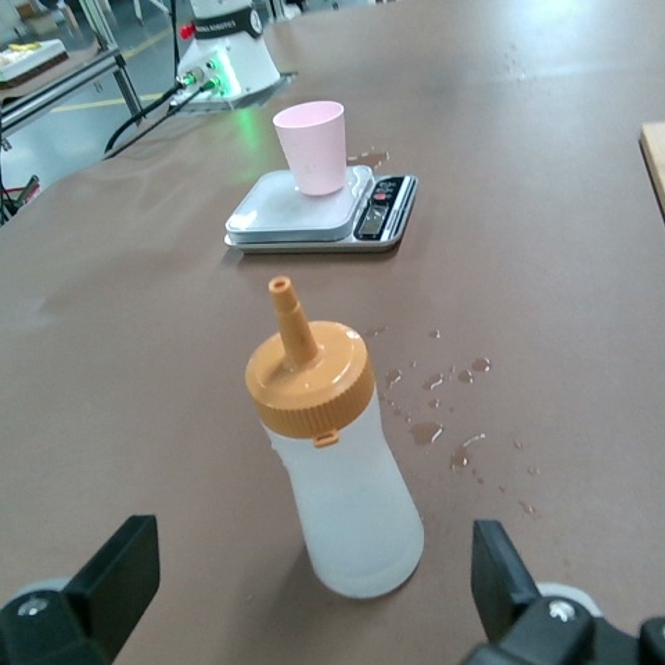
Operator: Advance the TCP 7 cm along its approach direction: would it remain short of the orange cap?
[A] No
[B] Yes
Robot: [A]
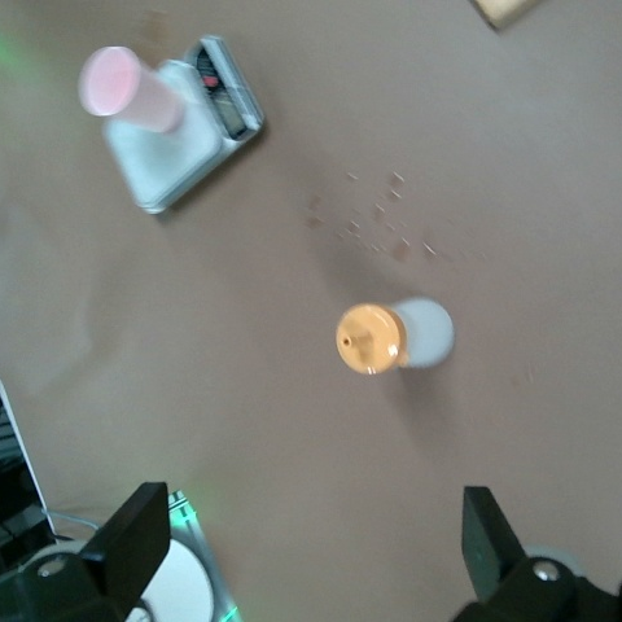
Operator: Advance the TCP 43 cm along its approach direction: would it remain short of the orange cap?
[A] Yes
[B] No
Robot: [B]
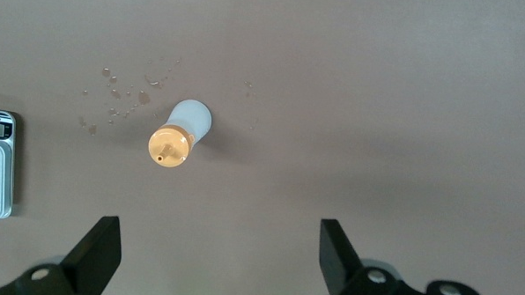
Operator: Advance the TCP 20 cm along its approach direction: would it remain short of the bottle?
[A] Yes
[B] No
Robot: [A]
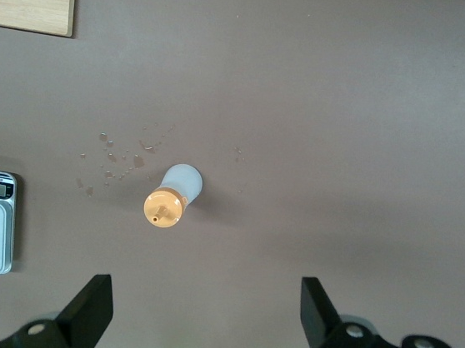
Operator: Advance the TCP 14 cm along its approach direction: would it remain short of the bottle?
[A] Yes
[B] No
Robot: [A]
